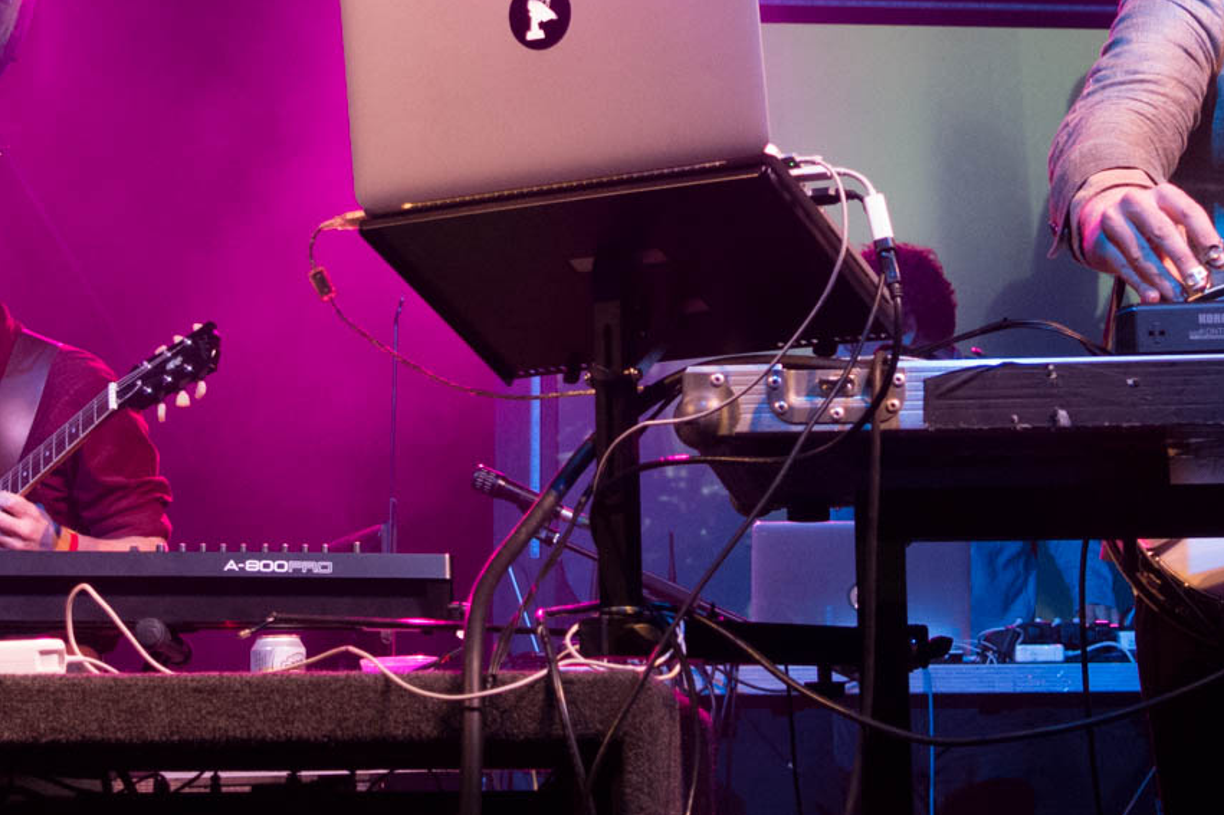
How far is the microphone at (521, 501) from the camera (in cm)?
272.3
